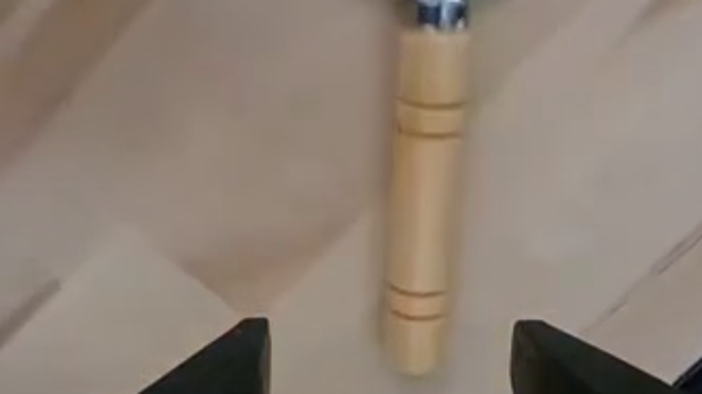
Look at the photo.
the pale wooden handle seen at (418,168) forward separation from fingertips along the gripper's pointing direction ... 71 millimeters
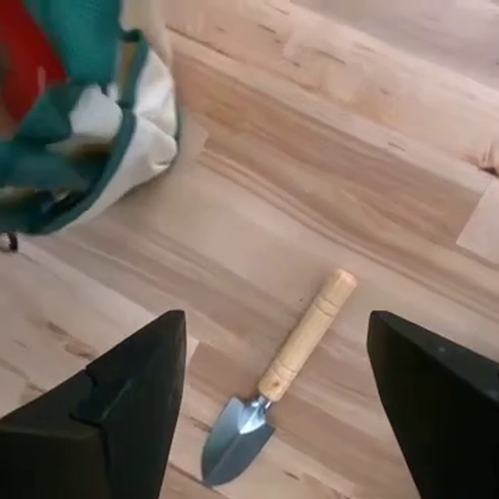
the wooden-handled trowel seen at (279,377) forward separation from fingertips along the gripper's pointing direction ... 135 millimeters
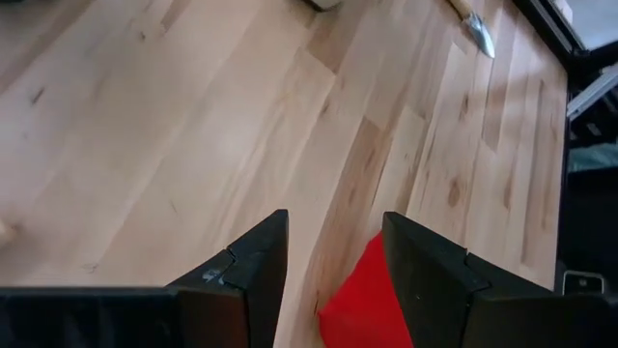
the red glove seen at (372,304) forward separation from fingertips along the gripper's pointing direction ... 86 millimeters
